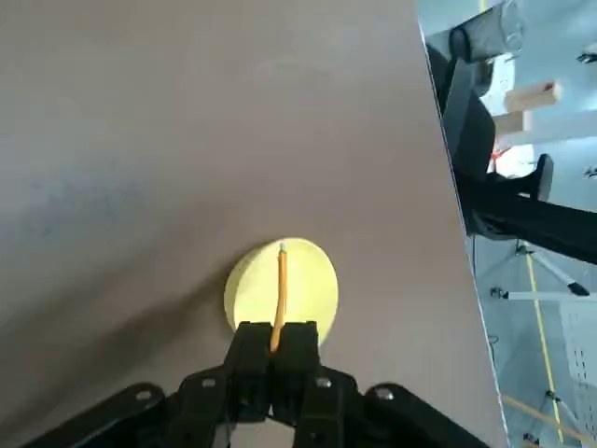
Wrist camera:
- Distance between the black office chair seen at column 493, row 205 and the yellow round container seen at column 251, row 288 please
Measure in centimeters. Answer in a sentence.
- A straight line from the black office chair seen at column 493, row 205 to the yellow round container seen at column 251, row 288 would be 82.5 cm long.
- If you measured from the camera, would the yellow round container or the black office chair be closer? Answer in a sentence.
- Comparing the yellow round container and the black office chair, the smaller distance from the camera belongs to the yellow round container.
